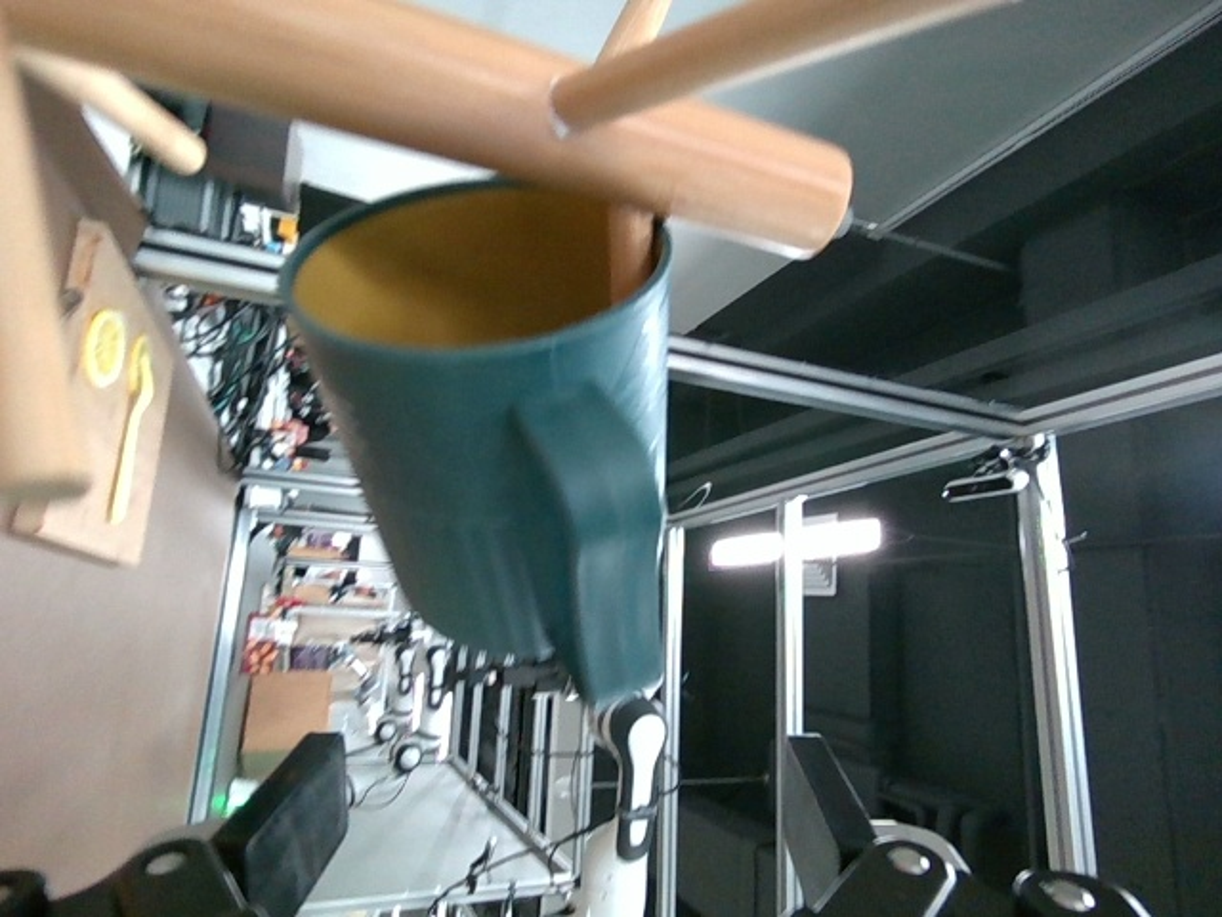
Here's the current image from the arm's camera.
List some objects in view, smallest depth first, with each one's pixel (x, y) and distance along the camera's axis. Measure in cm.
- wooden mug rack: [621, 128]; 13.8 cm
- teal mug: [501, 419]; 14.5 cm
- wooden cutting board: [102, 276]; 57.3 cm
- yellow lemon slice: [104, 344]; 57.7 cm
- yellow spatula: [140, 363]; 69.1 cm

